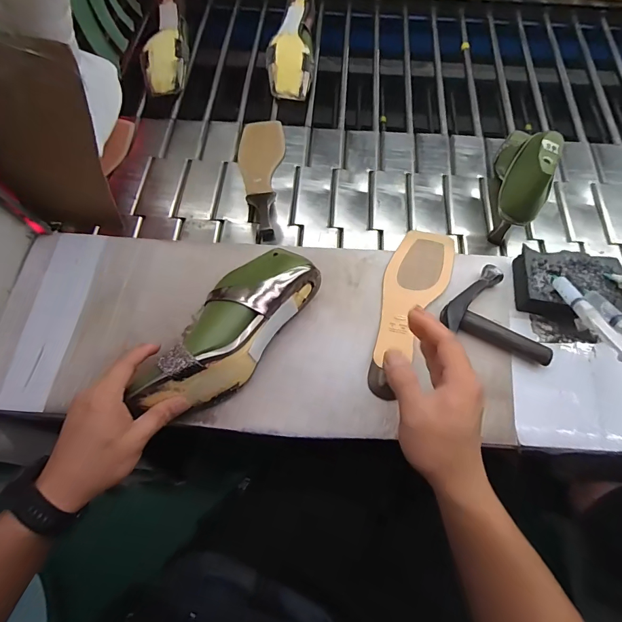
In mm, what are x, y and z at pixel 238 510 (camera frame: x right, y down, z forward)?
(-103, 280, 534)

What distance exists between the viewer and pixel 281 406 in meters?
0.455

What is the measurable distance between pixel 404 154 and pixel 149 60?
51.0 centimetres

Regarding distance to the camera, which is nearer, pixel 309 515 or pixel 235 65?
pixel 309 515

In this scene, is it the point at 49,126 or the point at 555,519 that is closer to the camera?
the point at 49,126

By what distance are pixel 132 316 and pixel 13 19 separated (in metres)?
0.319

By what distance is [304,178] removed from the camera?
0.657 metres

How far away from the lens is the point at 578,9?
0.879 metres

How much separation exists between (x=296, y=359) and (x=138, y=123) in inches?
22.06

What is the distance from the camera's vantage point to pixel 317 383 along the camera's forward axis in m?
0.465

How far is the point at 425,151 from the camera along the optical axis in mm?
687

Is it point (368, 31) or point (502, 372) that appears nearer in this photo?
point (502, 372)

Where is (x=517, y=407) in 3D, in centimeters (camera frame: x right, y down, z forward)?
(24.4, 11.4, 44.7)

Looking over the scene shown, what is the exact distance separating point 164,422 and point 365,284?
0.296 m

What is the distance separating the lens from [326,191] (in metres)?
0.651

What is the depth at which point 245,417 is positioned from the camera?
0.446m

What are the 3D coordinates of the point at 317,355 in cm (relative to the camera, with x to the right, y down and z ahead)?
(0.8, 5.6, 47.6)

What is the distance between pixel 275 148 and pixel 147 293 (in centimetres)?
35.1

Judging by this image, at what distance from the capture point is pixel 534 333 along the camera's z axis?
48.4cm

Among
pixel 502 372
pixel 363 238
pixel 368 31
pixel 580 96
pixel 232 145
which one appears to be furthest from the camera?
pixel 368 31

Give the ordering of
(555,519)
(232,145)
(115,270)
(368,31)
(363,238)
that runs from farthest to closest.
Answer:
(555,519)
(368,31)
(232,145)
(363,238)
(115,270)

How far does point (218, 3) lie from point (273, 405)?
940mm

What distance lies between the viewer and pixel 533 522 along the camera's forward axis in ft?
3.496
